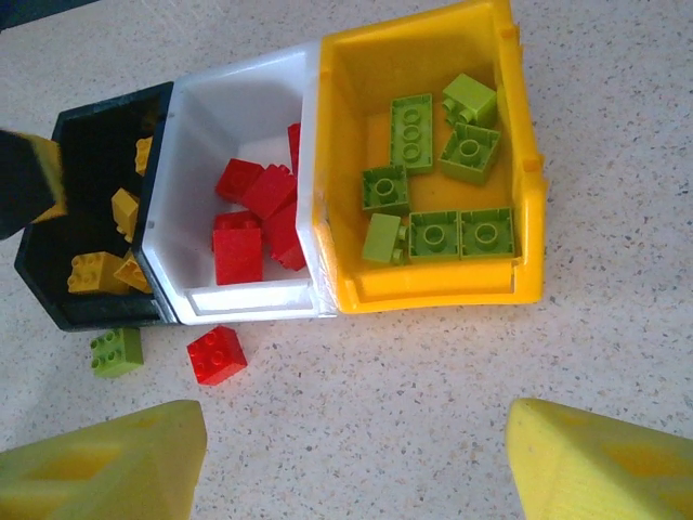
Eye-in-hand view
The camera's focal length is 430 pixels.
[INFO] closer: the spot at 315,230 or the spot at 450,124: spot at 315,230
[INFO] closer: the spot at 194,112 or the spot at 444,249: spot at 444,249
[INFO] the spot at 448,349 depth value (millimetres): 269
[INFO] the spot at 413,239 z distance from camera (millimetres): 274
[INFO] depth at the spot at 468,139 (millimetres): 294
